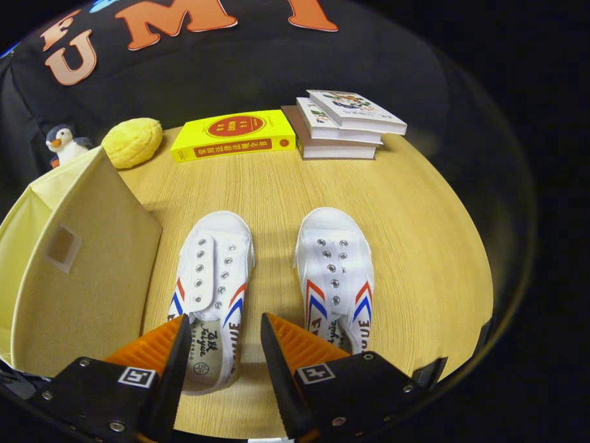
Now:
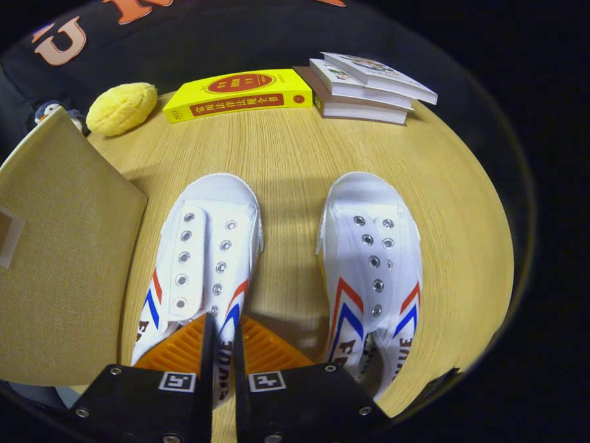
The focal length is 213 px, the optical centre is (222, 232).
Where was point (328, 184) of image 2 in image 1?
[302, 217]
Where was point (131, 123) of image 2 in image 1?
[140, 158]
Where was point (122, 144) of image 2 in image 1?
[133, 177]
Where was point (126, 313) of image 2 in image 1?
[146, 315]
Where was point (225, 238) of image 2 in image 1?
[228, 256]
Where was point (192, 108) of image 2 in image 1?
[195, 149]
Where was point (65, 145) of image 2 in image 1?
[107, 181]
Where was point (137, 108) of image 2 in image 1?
[147, 145]
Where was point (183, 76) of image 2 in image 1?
[184, 110]
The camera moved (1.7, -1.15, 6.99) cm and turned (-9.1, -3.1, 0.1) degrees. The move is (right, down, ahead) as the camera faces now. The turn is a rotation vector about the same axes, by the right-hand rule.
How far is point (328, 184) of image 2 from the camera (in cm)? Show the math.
Same point in image 1: (302, 217)
Lens distortion: too large to triangulate
Estimated depth ≈ 20.2 cm
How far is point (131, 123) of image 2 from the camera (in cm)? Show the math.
Same point in image 1: (140, 158)
Lens distortion: too large to triangulate
Estimated depth ≈ 35.8 cm
